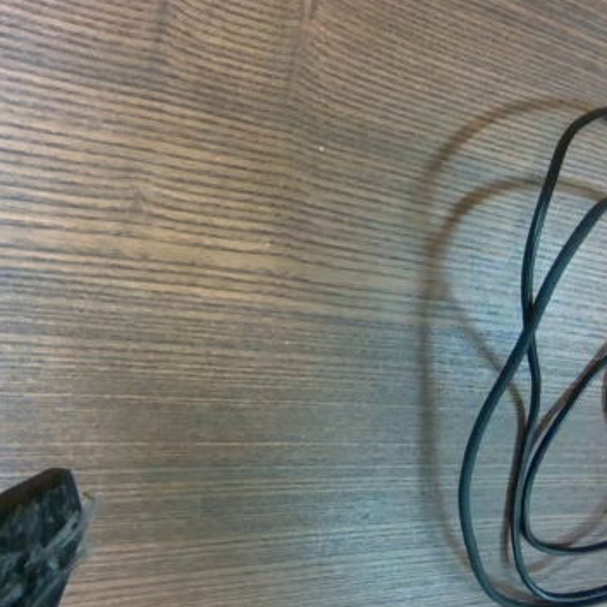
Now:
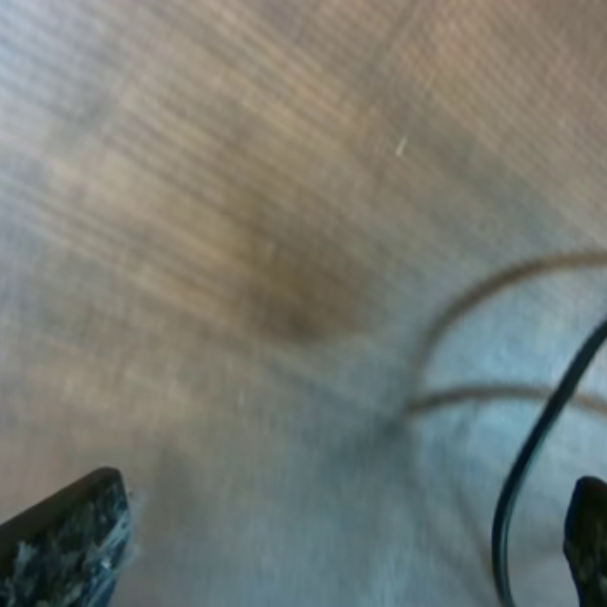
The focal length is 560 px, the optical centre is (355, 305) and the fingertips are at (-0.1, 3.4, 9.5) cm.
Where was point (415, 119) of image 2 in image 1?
[323, 124]
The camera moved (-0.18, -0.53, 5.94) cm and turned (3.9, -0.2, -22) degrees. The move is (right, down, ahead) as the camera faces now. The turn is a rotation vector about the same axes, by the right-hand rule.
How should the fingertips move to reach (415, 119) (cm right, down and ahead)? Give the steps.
Same point in image 1: (323, 124)
Lens distortion: small
Corrected for the turn = (323, 124) rotated by (-3.9, 0.2, 22) degrees = (387, 166)
Shift in y = 166 − 119 = 47 px
Pixels from centre = 166 − 305 = -139 px
Depth = (focal length × move down − pixels from centre × move ahead) ÷ shift = (560 × (-0.53) − (-139) × 5.94) ÷ 47 = (-296.8 − (-825.66)) ÷ 47 = 528.86 ÷ 47 = 11.3 cm
Right of the camera = (x − centre x) × depth ÷ focal length = (415 − 355) × 11.3 ÷ 560 = 1.2 cm
Down from the camera = (y − centre y) × depth ÷ focal length = (119 − 305) × 11.3 ÷ 560 = -3.8 cm
From the fingertips = (right, down, depth) − fingertips = (1.2, -3.8, 11.3) − (-0.1, 3.4, 9.5) = (1.3, -7.2, 1.8) cm
If I closed now, would that point be between the fingertips? no
